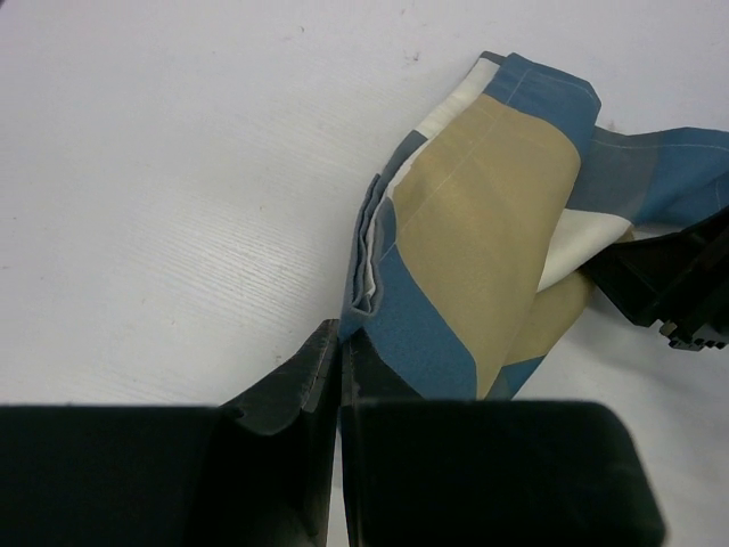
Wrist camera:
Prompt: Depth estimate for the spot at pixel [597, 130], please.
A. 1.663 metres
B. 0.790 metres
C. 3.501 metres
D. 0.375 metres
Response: D

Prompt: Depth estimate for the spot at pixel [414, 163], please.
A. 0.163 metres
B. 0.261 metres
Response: B

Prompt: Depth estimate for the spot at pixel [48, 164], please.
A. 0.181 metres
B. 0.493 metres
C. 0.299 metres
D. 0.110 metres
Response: C

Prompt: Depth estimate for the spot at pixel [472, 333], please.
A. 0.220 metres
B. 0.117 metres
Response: A

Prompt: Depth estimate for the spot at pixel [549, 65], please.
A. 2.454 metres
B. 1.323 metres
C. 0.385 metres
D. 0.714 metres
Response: C

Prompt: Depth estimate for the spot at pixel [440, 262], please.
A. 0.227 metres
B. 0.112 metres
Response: A

